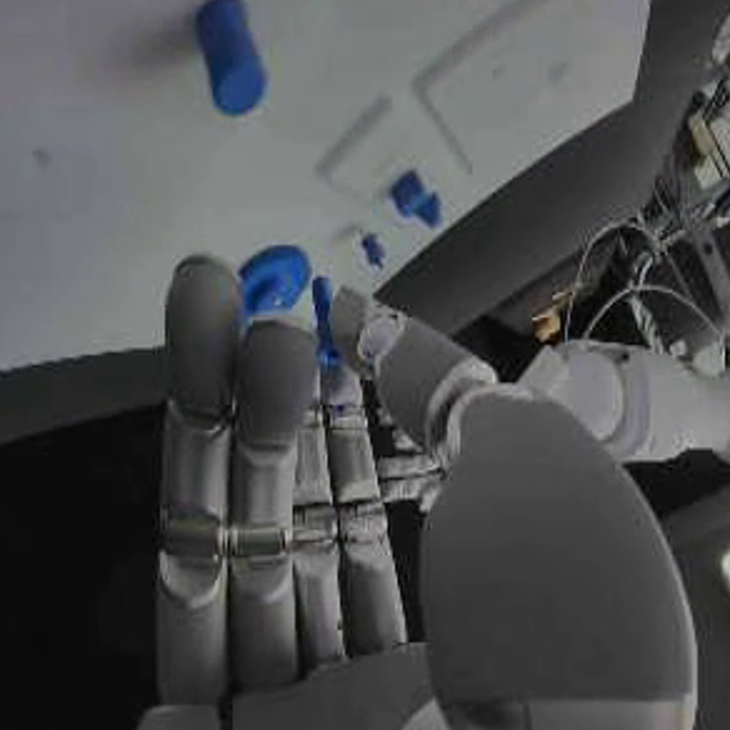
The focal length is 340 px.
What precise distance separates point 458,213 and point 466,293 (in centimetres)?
26.4

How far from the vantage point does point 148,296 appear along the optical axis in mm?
198

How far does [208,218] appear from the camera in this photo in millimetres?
180

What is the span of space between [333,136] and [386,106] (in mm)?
31

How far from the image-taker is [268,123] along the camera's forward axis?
0.496ft

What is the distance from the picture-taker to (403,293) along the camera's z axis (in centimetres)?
43.7

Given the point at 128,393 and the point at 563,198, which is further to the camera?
the point at 563,198

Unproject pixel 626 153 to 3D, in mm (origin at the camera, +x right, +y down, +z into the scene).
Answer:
(302, -225, 308)

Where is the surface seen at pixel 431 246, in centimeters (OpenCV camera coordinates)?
(7.0, -10.5, 35.7)

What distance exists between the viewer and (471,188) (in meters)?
0.281

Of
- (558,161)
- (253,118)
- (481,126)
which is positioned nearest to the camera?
(253,118)

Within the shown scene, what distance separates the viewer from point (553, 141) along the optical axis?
0.825ft

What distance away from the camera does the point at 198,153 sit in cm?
14.4

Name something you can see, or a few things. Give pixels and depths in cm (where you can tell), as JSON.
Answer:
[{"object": "thin blue pin", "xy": [323, 306]}, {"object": "gear", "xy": [271, 276], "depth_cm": 23.9}]

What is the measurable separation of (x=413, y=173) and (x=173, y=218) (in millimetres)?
150

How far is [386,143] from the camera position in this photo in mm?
193

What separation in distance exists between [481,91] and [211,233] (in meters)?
0.174

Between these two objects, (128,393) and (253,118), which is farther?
(128,393)
